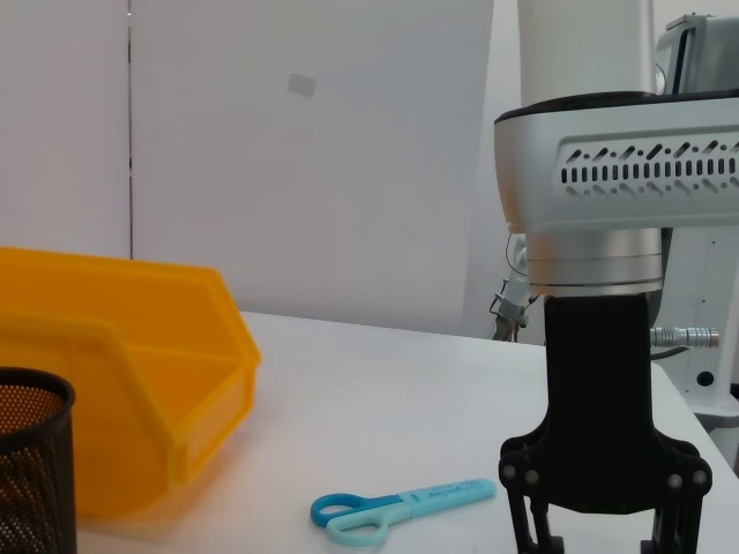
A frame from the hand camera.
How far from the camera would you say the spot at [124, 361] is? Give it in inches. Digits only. 13.9
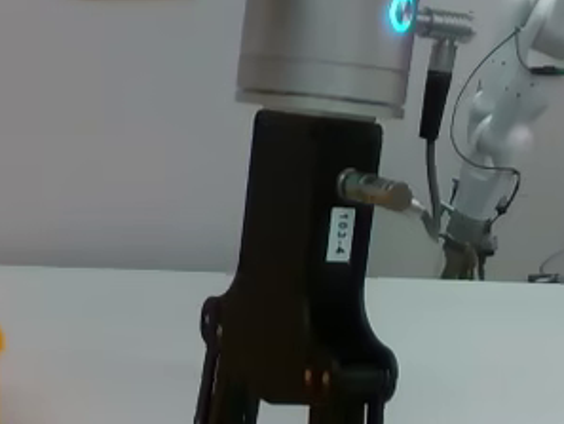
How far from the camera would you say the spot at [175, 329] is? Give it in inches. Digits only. 25.8
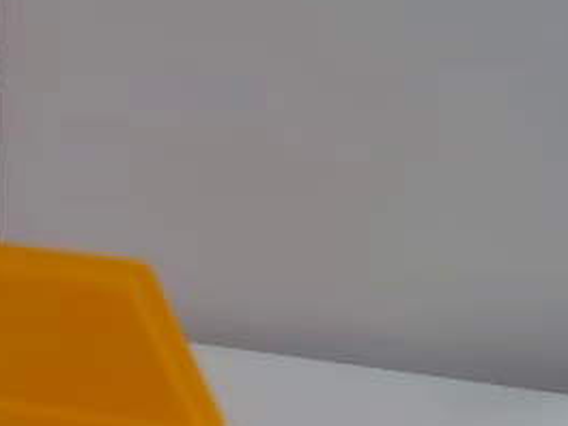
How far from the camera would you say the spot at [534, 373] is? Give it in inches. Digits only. 32.1
